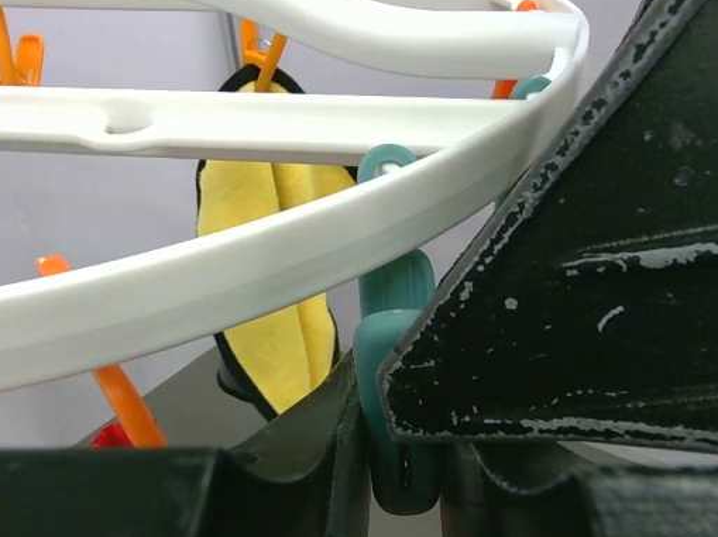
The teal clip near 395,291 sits 4.6 centimetres from the gripper's fingertips.
